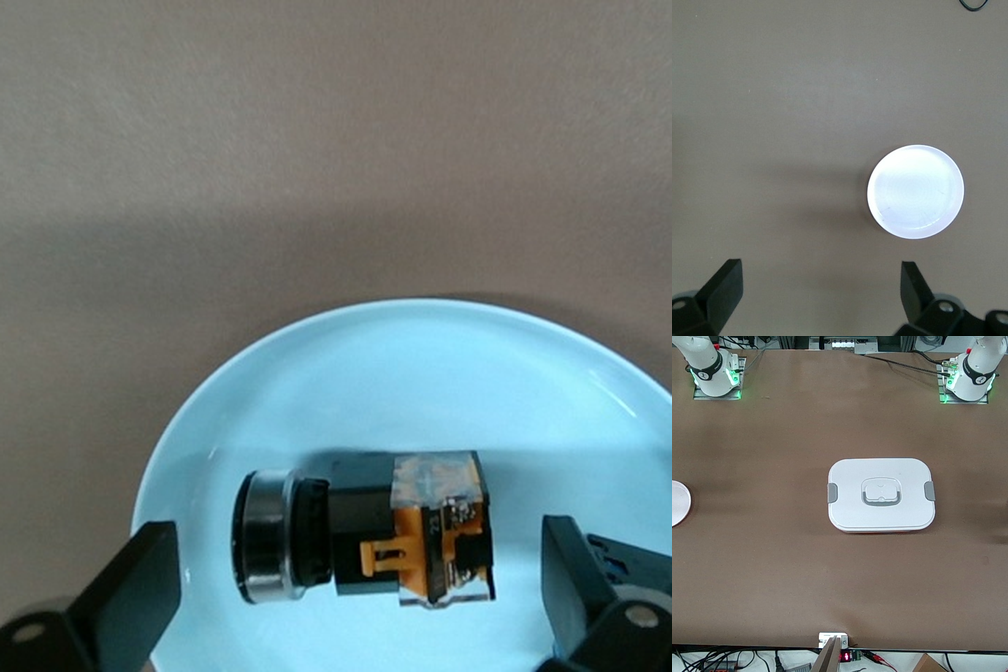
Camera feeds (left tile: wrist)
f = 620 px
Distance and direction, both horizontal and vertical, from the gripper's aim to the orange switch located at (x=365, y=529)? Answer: right 1 millimeter / up 6 millimeters
